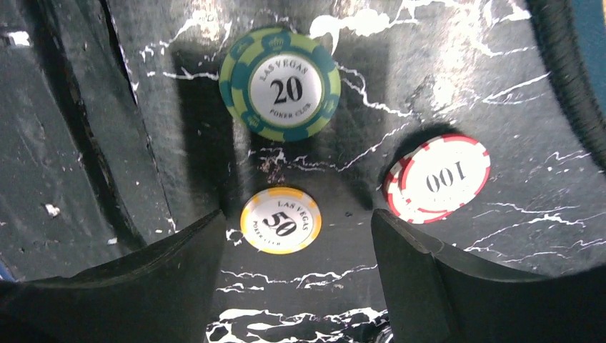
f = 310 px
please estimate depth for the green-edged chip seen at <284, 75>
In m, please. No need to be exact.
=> 0.11 meters, roughly.
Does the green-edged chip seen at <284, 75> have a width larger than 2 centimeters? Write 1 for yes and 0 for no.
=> 1
